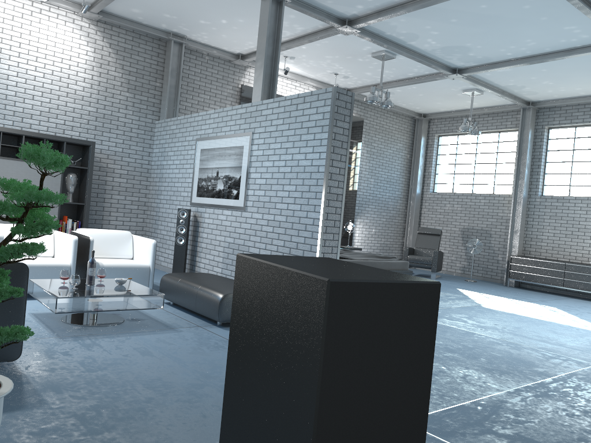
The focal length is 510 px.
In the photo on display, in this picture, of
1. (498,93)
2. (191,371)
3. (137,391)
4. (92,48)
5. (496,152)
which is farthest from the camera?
(496,152)

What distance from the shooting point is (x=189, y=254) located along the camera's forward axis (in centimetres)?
766

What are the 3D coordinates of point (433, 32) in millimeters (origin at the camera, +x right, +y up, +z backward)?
(2057, 2813, -7616)

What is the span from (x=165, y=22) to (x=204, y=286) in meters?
5.20

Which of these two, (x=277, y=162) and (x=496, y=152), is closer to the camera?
(x=277, y=162)

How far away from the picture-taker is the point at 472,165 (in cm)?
1247

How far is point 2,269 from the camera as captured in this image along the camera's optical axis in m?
2.49

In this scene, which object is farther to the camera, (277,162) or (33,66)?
(33,66)

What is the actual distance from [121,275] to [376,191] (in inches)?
317

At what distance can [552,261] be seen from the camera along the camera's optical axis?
10.2 m

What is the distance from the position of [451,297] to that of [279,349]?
819cm

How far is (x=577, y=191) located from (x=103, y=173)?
9.24 metres

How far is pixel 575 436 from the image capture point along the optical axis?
9.53 ft

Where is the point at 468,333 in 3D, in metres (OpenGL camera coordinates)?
(1.89, -1.22, -5.58)

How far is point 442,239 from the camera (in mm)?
12782

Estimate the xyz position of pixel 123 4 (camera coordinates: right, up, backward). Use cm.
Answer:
(-258, 325, -767)

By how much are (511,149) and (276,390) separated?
12.4 m

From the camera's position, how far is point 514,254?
36.4 feet

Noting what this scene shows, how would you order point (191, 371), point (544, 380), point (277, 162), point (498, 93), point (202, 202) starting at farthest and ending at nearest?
1. point (498, 93)
2. point (202, 202)
3. point (277, 162)
4. point (544, 380)
5. point (191, 371)

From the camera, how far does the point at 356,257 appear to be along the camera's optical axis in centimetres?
925

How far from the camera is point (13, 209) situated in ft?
7.90

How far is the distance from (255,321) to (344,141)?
5050 millimetres

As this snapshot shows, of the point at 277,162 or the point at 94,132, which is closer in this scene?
the point at 277,162
